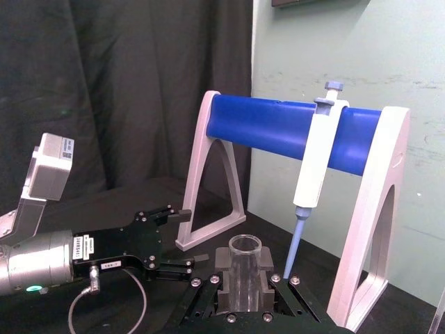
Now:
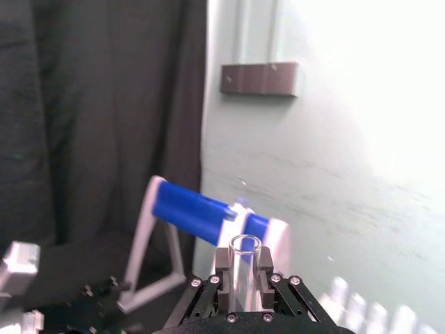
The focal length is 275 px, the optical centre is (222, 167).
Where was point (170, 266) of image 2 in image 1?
[230, 205]
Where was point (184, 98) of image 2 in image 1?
[229, 20]
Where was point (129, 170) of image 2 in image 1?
[174, 108]
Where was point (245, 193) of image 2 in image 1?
hidden
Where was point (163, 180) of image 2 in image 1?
[217, 94]
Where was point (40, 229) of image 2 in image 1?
[89, 173]
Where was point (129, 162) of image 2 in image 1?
[173, 99]
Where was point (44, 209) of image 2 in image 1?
[90, 150]
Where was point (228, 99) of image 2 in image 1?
[281, 16]
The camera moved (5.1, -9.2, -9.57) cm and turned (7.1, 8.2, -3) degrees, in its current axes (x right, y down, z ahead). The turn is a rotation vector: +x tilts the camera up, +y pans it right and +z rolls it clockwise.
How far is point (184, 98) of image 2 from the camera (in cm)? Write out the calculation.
Match in image 1: (229, 20)
Lens distortion: small
Corrected for the turn = (229, 20) rotated by (-7.1, -8.2, 3) degrees = (197, 60)
Shift in y = 60 - 98 = -38 px
Pixels from centre = 60 - 167 = -107 px
Depth = (focal length × move down - pixels from centre × move ahead) / shift = (275 × (-9.2) - (-107) × (-9.57)) / (-38) = (-2530 - 1023.99) / (-38) = -3553.99 / (-38) = 93.5 cm
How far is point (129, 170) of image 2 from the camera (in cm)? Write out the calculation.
Match in image 1: (174, 108)
Lens distortion: small
Corrected for the turn = (174, 108) rotated by (-7.1, -8.2, 3) degrees = (136, 138)
Shift in y = 138 - 170 = -32 px
Pixels from centre = 138 - 167 = -29 px
Depth = (focal length × move down - pixels from centre × move ahead) / shift = (275 × (-9.2) - (-29) × (-9.57)) / (-32) = (-2530 - 277.53) / (-32) = -2807.53 / (-32) = 87.7 cm
